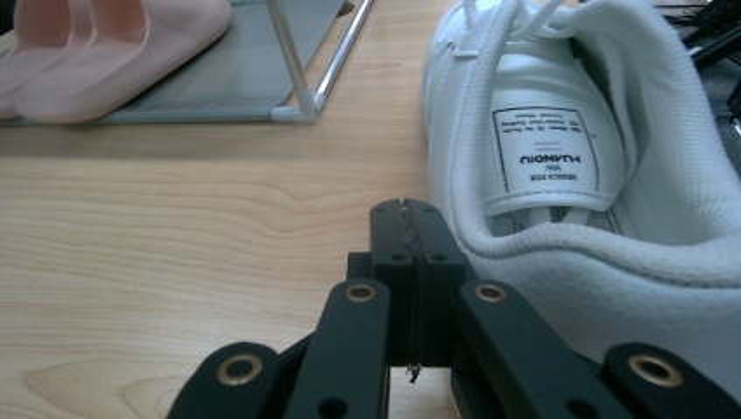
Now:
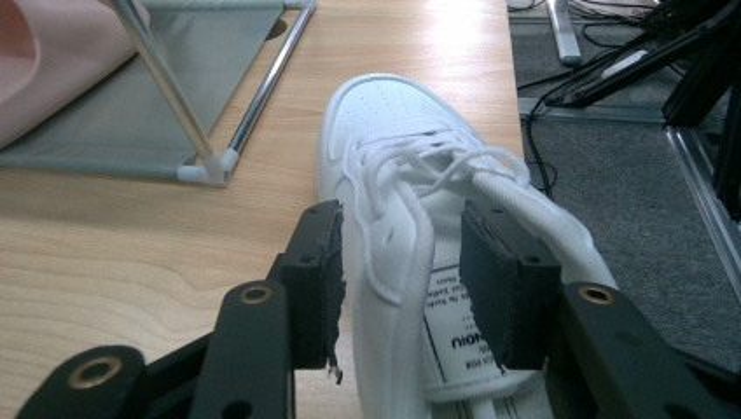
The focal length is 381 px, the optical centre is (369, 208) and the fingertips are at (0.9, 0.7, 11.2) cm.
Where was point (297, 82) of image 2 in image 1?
[371, 44]
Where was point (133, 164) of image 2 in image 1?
[231, 109]
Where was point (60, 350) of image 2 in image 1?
[180, 249]
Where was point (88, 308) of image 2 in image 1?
[201, 218]
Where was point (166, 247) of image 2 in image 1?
[266, 170]
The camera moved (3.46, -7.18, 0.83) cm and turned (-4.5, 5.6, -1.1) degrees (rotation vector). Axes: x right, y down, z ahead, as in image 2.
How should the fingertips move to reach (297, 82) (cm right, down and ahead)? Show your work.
Match in image 1: (371, 44)
Lens distortion: small
With the camera's turn undone = (371, 44) rotated by (4.5, -5.6, 1.1) degrees = (337, 6)
Shift in y = 6 − 82 = -76 px
Pixels from centre = 6 − 208 = -202 px
Depth = (focal length × move down − pixels from centre × move ahead) ÷ shift = (381 × (-7.18) − (-202) × 0.83) ÷ (-76) = (-2735.58 − (-167.66)) ÷ (-76) = -2567.92 ÷ (-76) = 33.8 cm
Right of the camera = (x − centre x) × depth ÷ focal length = (297 − 369) × 33.8 ÷ 381 = -6.4 cm
Down from the camera = (y − centre y) × depth ÷ focal length = (82 − 208) × 33.8 ÷ 381 = -11.2 cm
From the fingertips = (right, down, depth) − fingertips = (-6.4, -11.2, 33.8) − (0.9, 0.7, 11.2) = (-7.3, -11.9, 22.6) cm
Is that point where the fingertips would close? no
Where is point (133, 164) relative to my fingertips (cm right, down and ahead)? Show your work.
Match in image 1: (231, 109)
Lens distortion: small
With the camera's turn undone = (231, 109) rotated by (4.5, -5.6, 1.1) degrees = (185, 68)
Shift in y = 68 − 164 = -96 px
Pixels from centre = 68 − 208 = -140 px
Depth = (focal length × move down − pixels from centre × move ahead) ÷ shift = (381 × (-7.18) − (-140) × 0.83) ÷ (-96) = (-2735.58 − (-116.2)) ÷ (-96) = -2619.38 ÷ (-96) = 27.3 cm
Right of the camera = (x − centre x) × depth ÷ focal length = (133 − 369) × 27.3 ÷ 381 = -16.9 cm
Down from the camera = (y − centre y) × depth ÷ focal length = (164 − 208) × 27.3 ÷ 381 = -3.2 cm
From the fingertips = (right, down, depth) − fingertips = (-16.9, -3.2, 27.3) − (0.9, 0.7, 11.2) = (-17.8, -3.9, 16.1) cm
Is that point where the fingertips would close? no
